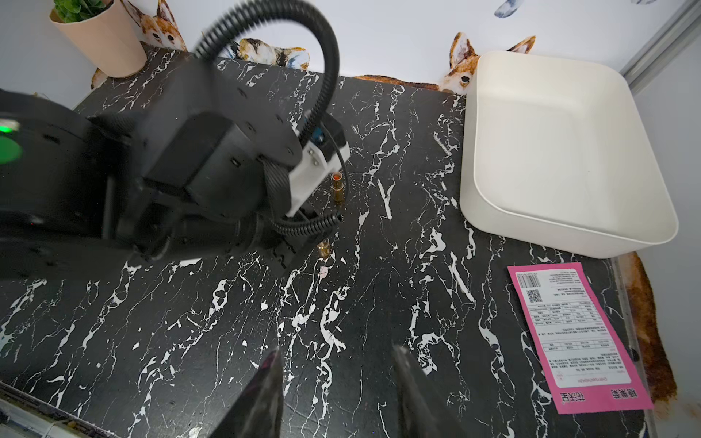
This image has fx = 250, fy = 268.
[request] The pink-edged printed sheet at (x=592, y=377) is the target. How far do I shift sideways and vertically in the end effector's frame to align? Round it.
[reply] Right 32 cm, down 22 cm.
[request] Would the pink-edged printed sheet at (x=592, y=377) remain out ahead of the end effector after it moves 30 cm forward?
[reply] Nope.
